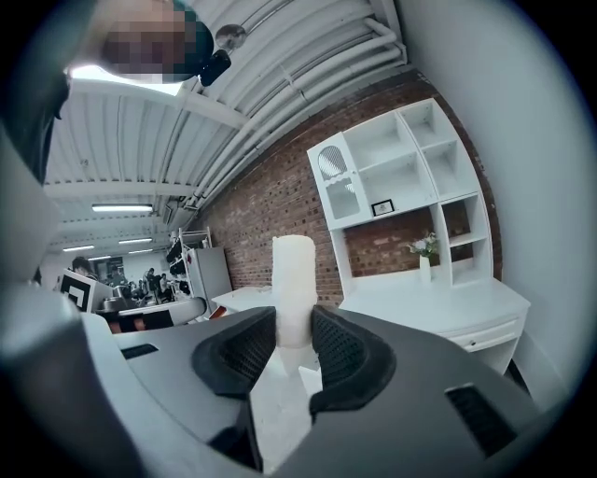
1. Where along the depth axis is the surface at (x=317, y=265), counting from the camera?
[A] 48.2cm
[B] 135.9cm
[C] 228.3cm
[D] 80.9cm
[B] 135.9cm
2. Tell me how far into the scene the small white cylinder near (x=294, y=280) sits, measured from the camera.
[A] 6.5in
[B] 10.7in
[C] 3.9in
[C] 3.9in
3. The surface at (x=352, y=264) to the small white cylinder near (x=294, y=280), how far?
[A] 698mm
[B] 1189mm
[B] 1189mm
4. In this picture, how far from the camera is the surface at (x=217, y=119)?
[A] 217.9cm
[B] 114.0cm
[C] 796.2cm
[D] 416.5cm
[B] 114.0cm
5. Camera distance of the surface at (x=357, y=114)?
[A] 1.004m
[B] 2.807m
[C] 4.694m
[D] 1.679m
[A] 1.004m
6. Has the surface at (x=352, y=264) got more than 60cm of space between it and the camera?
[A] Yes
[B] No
[A] Yes
